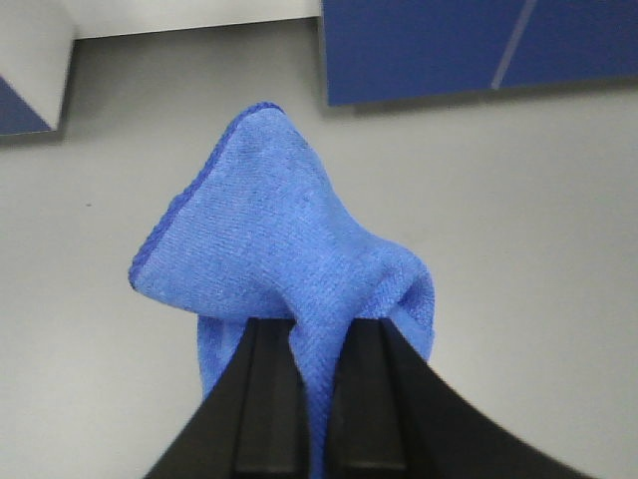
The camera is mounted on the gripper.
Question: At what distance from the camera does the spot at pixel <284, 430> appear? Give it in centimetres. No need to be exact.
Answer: ~8 cm.

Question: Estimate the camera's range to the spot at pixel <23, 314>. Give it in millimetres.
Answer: ~1094 mm.

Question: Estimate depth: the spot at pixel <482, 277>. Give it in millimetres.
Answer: ~1044 mm.

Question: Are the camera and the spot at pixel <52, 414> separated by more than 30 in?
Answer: Yes.

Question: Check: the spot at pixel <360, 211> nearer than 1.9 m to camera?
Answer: Yes.

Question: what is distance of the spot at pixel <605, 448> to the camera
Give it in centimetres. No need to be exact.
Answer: ~91 cm.

